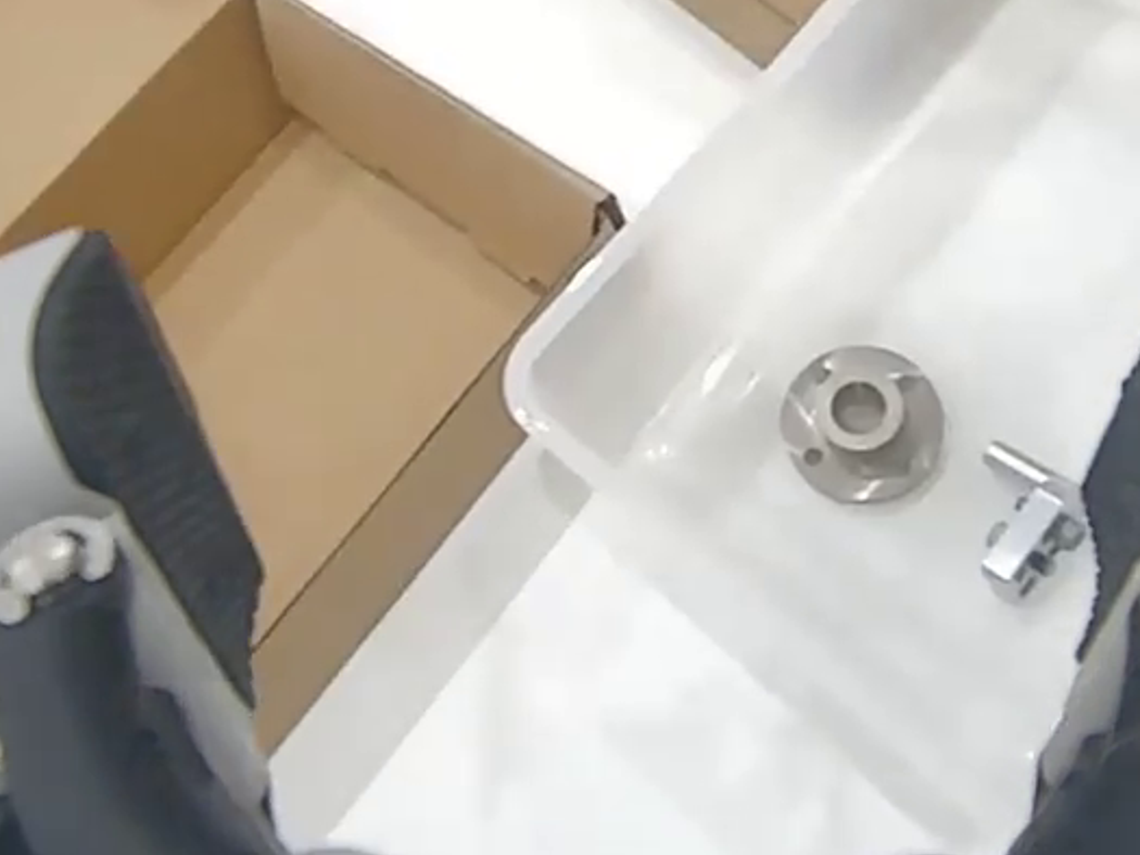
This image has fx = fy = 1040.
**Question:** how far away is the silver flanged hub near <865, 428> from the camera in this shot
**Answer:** 14.1 in

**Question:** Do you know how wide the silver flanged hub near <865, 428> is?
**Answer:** 2.2 in

